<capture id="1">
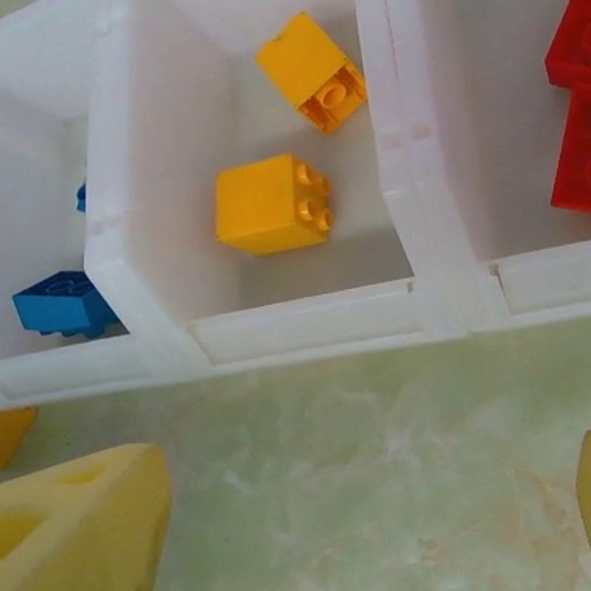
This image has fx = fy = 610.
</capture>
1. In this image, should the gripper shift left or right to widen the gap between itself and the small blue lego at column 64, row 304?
Right
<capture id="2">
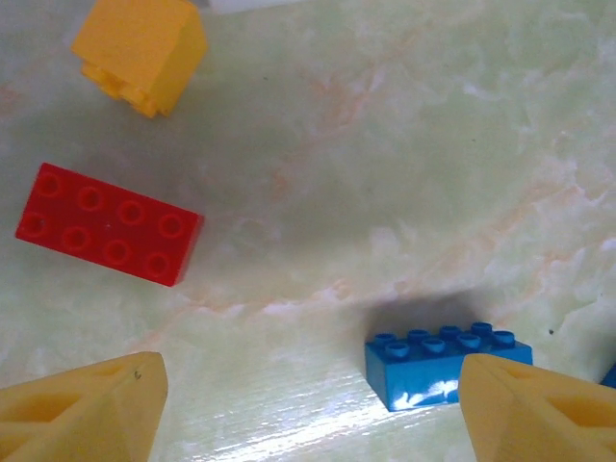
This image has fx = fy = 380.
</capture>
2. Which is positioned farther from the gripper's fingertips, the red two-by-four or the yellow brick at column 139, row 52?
The yellow brick
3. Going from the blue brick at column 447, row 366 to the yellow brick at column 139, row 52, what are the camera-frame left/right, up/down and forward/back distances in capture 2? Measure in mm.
119 mm to the left / 121 mm up / 14 mm back
